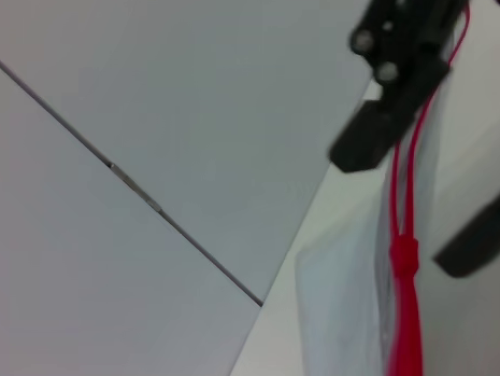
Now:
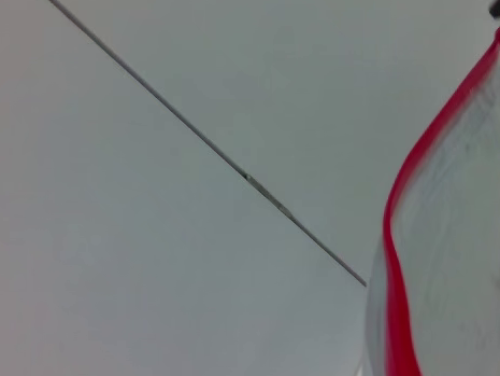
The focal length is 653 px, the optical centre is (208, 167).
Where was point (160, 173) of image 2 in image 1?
[3, 158]
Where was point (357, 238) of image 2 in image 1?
[234, 236]
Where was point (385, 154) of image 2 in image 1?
[268, 147]
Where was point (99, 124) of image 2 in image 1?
out of view
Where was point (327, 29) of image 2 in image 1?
[209, 8]
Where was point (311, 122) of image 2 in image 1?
[187, 108]
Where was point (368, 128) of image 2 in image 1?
[251, 118]
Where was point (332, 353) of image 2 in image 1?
[200, 360]
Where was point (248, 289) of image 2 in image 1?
[107, 290]
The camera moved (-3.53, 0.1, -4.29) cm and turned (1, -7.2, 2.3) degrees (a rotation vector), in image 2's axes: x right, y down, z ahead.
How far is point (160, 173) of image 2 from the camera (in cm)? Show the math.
Same point in image 1: (3, 158)
Lens distortion: small
Corrected for the turn = (3, 158) rotated by (-1, 7.2, -2.3) degrees = (90, 176)
Parallax in x = 90 - 160 = -70 px
Pixels from centre = 90 - 208 = -118 px
Depth = (focal length * move right - pixels from centre * move ahead) / parallax = (653 * (-3.53) - (-118) * (-4.29)) / (-70) = (-2305.09 - 506.22) / (-70) = -2811.31 / (-70) = 40.2 cm
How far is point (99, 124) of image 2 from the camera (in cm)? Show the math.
Same point in image 1: out of view, so can't triangulate
Estimated depth ≈ 38.7 cm
